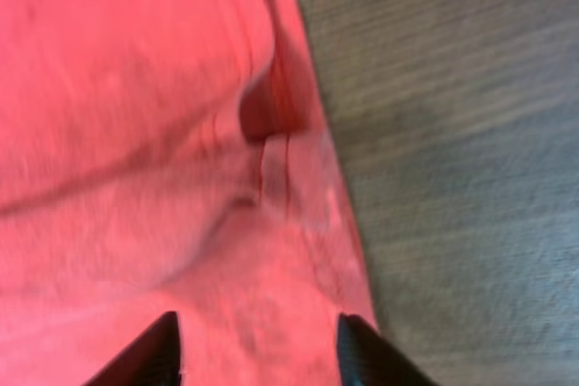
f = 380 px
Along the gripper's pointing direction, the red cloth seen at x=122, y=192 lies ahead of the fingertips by 57 millimetres.
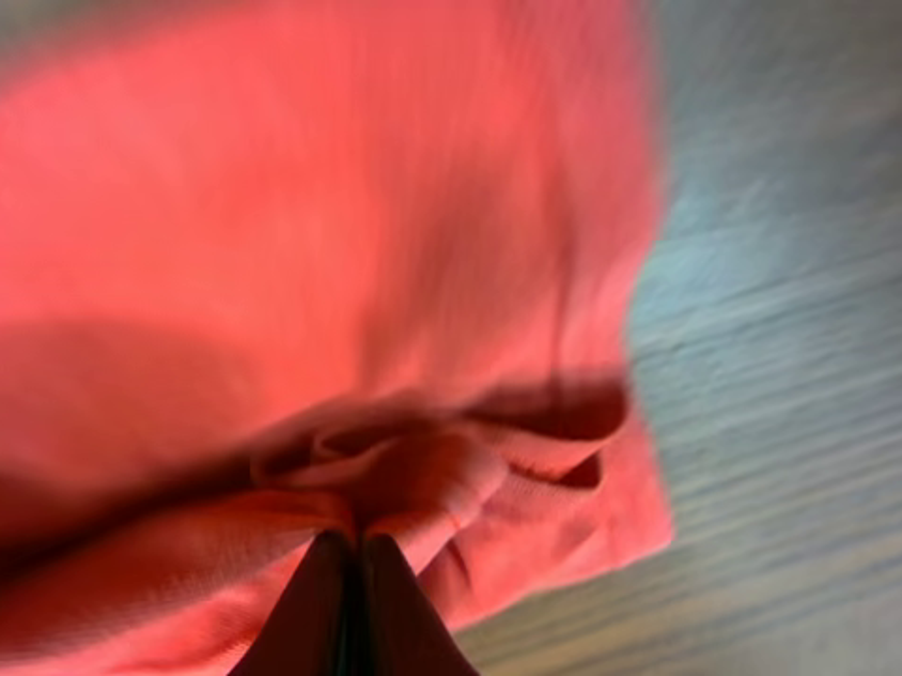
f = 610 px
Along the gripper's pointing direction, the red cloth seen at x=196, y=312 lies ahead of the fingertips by 32 millimetres.
